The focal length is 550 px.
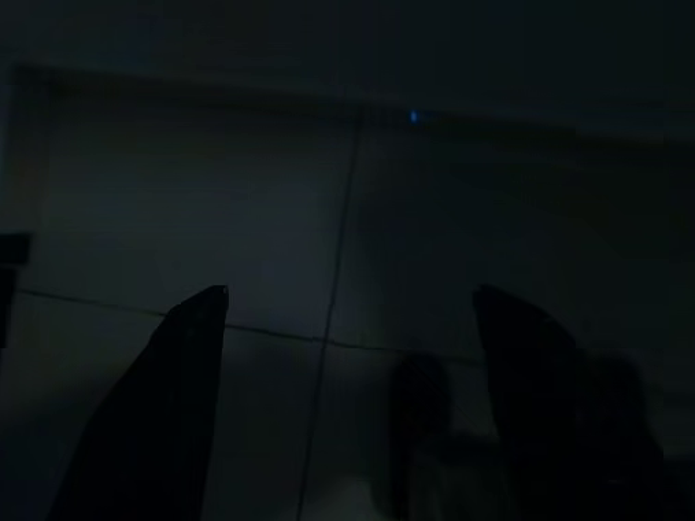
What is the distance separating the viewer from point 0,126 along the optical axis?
1.816ft

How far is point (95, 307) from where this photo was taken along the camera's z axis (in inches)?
26.71

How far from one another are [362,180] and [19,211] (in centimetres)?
40.6

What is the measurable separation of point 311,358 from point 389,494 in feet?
0.602

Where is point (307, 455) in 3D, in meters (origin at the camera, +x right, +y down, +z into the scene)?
(-0.048, 0.233, 0.662)

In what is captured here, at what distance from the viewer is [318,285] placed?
663mm

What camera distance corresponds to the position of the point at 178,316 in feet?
0.318

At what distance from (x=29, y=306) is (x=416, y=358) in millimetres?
490

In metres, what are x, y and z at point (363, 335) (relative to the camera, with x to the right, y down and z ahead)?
(0.019, 0.088, 0.662)

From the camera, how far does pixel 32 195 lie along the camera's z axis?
0.641 meters

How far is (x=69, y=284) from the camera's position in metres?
0.679

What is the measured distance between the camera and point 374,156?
26.02 inches

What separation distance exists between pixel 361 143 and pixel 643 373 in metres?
0.423

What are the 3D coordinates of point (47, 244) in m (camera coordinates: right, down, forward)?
(-0.384, -0.020, 0.679)

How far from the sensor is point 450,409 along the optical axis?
65.9cm

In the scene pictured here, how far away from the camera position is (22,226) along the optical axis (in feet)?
2.069

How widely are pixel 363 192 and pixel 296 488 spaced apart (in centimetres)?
36.2

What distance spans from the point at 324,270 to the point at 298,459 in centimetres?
22.8
